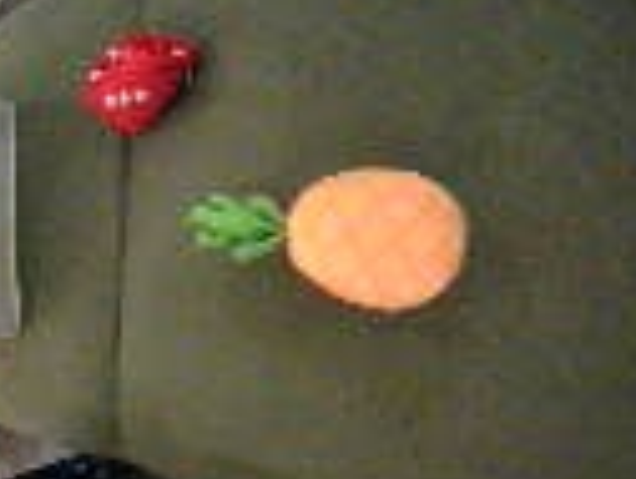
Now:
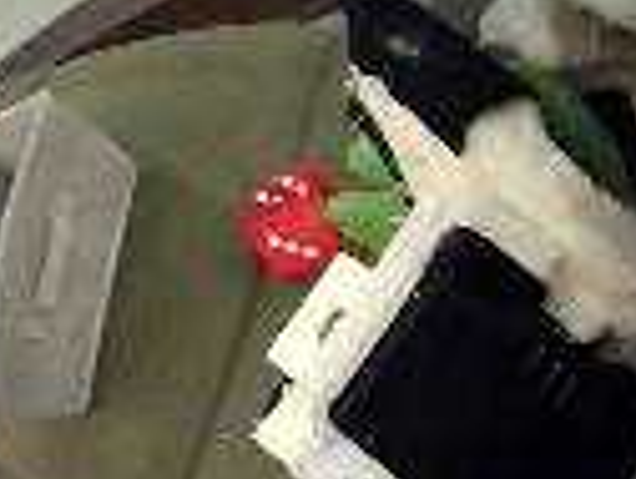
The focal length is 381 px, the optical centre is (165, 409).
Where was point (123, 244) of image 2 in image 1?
[22, 172]
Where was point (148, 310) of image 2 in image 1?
[50, 215]
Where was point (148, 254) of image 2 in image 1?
[41, 170]
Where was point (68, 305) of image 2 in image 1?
out of view
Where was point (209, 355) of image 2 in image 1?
[104, 230]
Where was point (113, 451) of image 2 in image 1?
[52, 356]
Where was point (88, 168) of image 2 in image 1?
out of view
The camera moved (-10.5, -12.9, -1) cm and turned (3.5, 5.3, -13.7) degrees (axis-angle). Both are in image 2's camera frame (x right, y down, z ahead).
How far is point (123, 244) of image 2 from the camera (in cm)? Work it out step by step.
Same point in image 1: (22, 172)
Lens distortion: too large to triangulate
Depth by eye: about 46.7 cm
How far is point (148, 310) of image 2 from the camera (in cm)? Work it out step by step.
Same point in image 1: (50, 215)
Lens distortion: too large to triangulate
Depth by eye: about 44.6 cm
